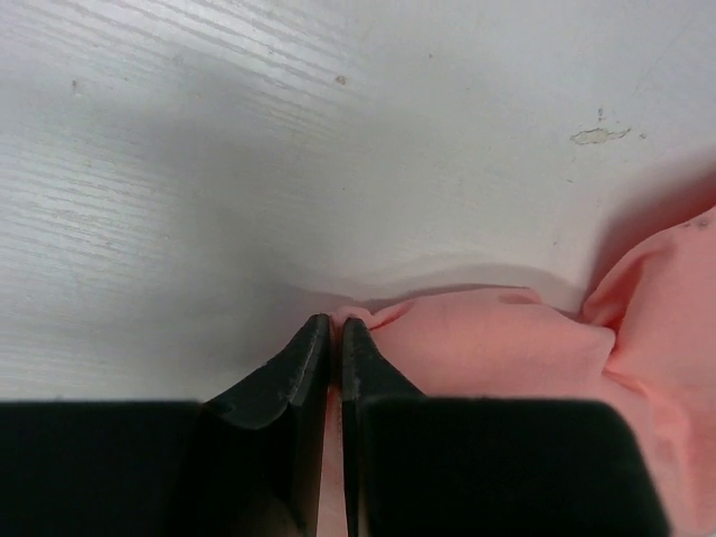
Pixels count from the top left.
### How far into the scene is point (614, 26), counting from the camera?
Close to 15.8 cm.

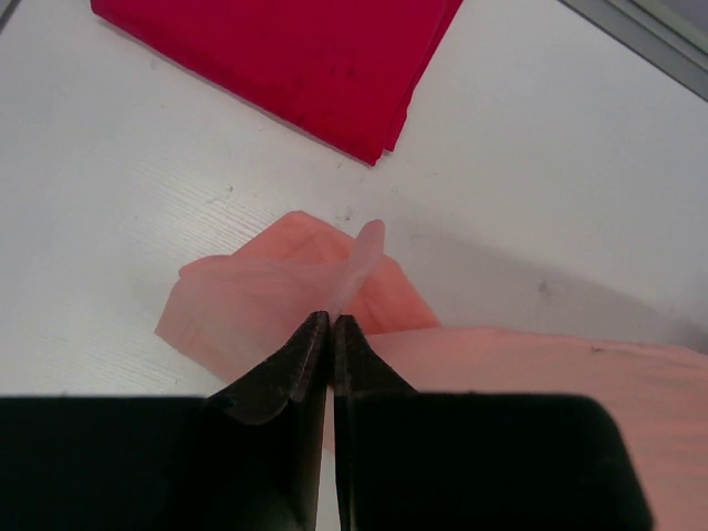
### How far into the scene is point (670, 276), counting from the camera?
Close to 42.2 cm.

